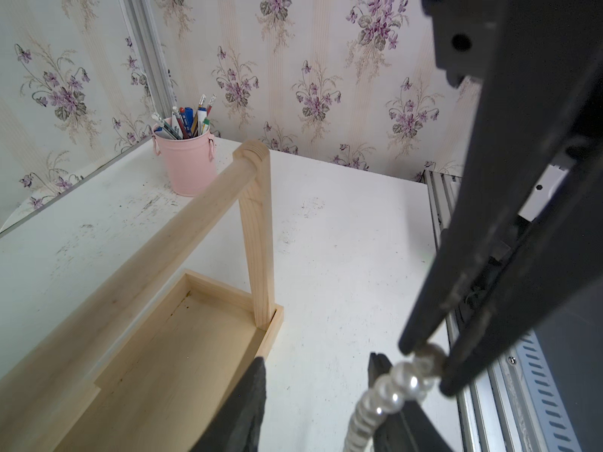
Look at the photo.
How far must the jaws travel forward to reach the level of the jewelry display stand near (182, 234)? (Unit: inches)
1.9
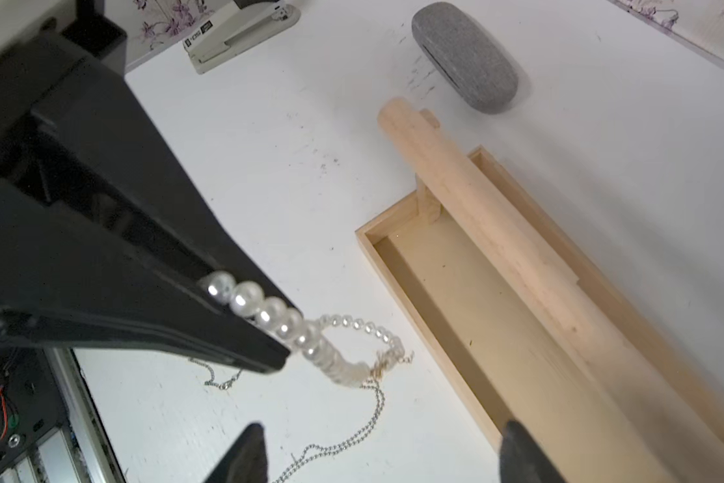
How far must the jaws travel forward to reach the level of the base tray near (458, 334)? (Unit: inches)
9.2
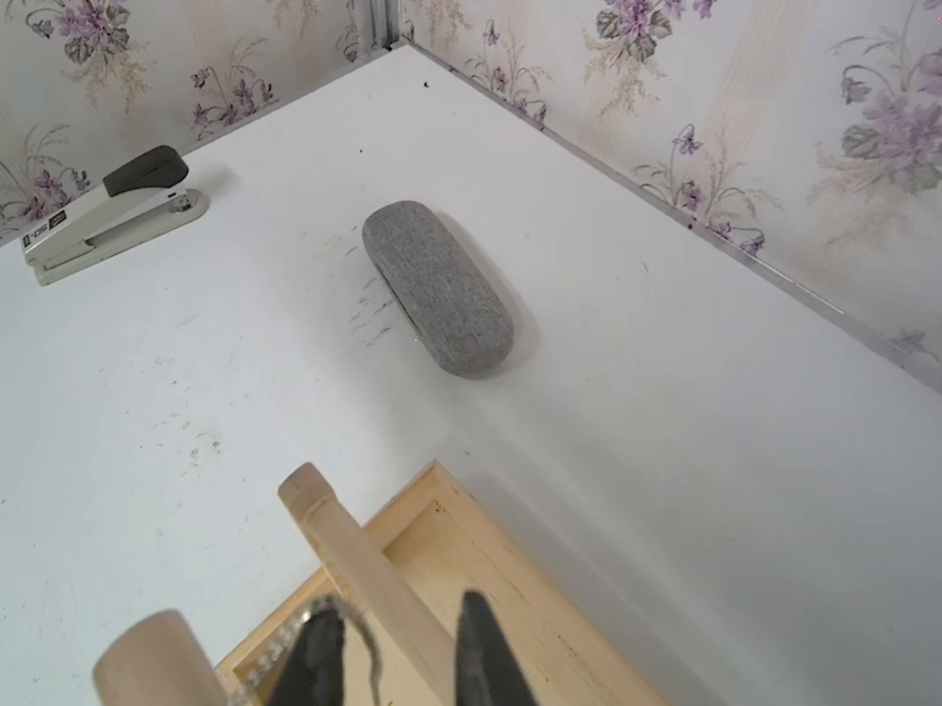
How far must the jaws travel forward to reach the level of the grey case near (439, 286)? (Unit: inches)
12.7
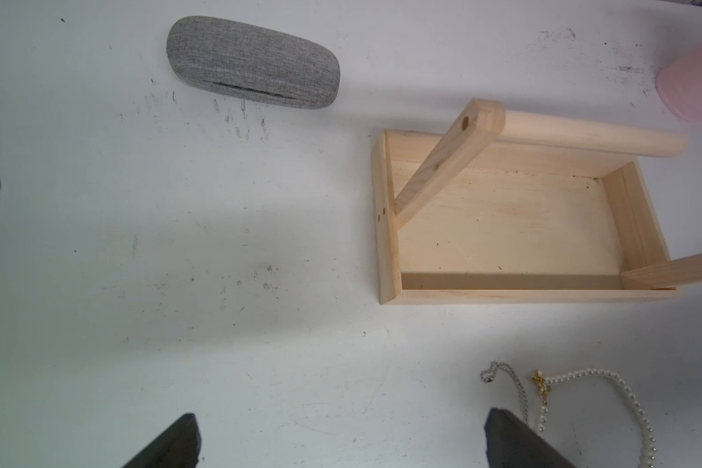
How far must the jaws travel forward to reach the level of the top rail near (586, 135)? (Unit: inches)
4.5
